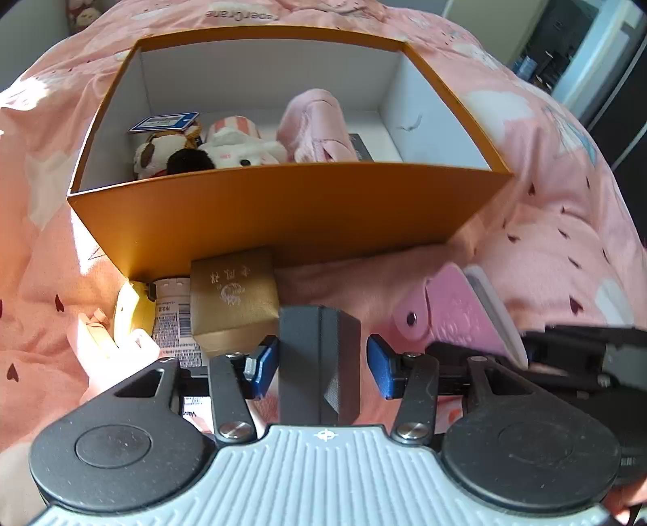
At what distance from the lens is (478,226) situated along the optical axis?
29.3 centimetres

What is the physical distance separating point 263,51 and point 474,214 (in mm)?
267

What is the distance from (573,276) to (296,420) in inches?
8.95

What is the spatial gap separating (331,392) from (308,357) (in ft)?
0.06

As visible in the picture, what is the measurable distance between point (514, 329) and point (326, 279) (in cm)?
14.6

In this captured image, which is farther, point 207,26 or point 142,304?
point 207,26

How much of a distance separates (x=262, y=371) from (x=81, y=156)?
15.4 cm

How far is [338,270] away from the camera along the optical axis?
0.25m

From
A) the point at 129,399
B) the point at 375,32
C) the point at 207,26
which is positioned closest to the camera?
the point at 129,399

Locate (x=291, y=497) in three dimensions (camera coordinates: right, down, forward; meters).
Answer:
(-0.006, 0.041, 0.043)

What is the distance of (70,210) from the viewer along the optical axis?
0.20m

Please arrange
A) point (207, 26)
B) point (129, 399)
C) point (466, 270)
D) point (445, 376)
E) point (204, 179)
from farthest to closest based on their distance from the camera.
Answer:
1. point (207, 26)
2. point (466, 270)
3. point (204, 179)
4. point (445, 376)
5. point (129, 399)

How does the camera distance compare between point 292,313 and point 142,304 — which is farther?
point 142,304

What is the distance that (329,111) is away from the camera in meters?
0.21

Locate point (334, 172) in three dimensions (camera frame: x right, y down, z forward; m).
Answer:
(0.005, -0.052, 0.155)

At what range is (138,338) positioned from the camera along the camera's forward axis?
0.16 metres

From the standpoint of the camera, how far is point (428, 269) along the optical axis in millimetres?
257

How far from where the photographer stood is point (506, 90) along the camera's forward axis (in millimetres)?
308

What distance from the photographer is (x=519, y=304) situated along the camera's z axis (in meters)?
0.19

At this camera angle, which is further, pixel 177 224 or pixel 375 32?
pixel 375 32

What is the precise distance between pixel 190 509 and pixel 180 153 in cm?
20.4

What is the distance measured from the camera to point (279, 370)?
13.6 centimetres

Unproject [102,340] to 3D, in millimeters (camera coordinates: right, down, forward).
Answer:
(-159, 50, 168)
